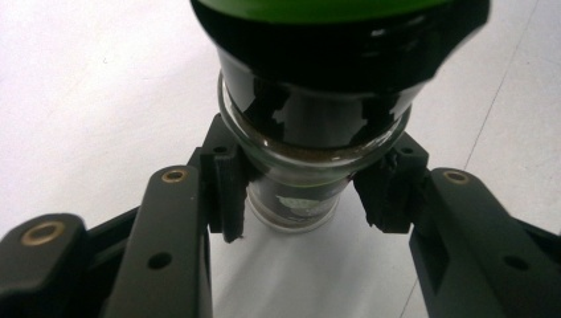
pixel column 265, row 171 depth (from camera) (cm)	7
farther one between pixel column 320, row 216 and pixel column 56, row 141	pixel column 56, row 141
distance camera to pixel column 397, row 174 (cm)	7
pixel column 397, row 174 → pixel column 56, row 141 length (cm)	16
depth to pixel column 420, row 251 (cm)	6
